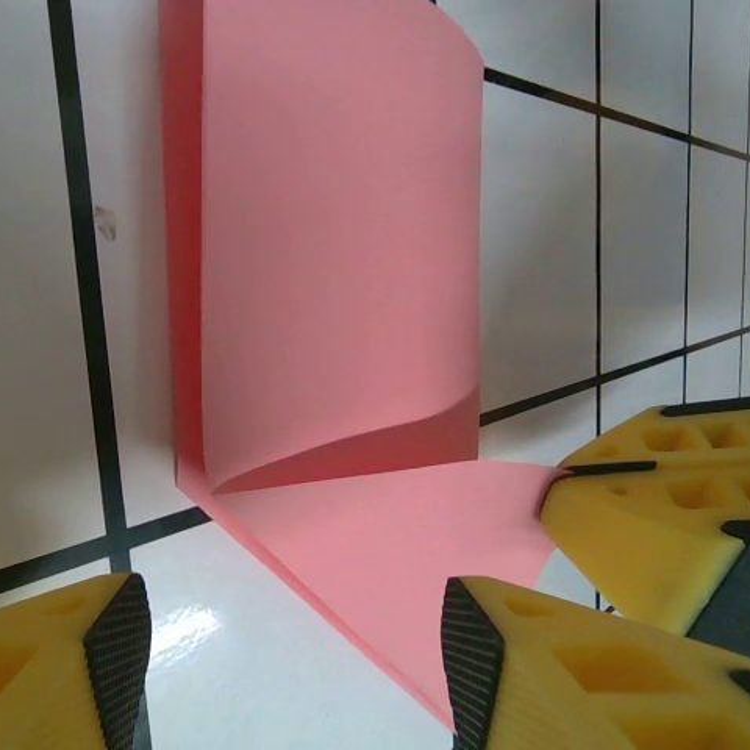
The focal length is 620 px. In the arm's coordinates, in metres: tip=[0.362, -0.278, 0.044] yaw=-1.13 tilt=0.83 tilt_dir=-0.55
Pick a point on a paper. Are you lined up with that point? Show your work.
Paper: pixel (322, 117)
Where the gripper would land if lowered vertically: (176, 550)
Gap right in the image ≈ 0.036 m
Gap up in the image ≈ 0.089 m
Image right, in the arm's axes = (cos(yaw), sin(yaw)) = (cos(-1.13), sin(-1.13)) = (0.427, -0.904)
Image up, in the arm's axes = (-sin(yaw), cos(yaw)) = (0.904, 0.427)
Move = gap right × image right + gap up × image up = 0.036 × (0.427, -0.904) + 0.089 × (0.904, 0.427) = (0.096, 0.005) m
Goal = tip + move = (0.362, -0.278) + (0.096, 0.005) = (0.458, -0.273) m
Length of the move = √(0.096² + 0.005²) = 0.096 m
Lined up (within 0.02 m)? 0.096 ≥ 0.02, so no
